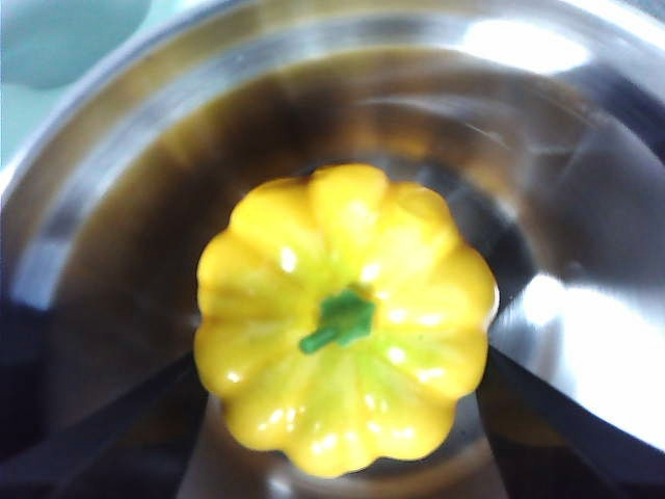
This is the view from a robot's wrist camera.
Does the pumpkin measure less than 3 centimeters from side to side? Answer: No.
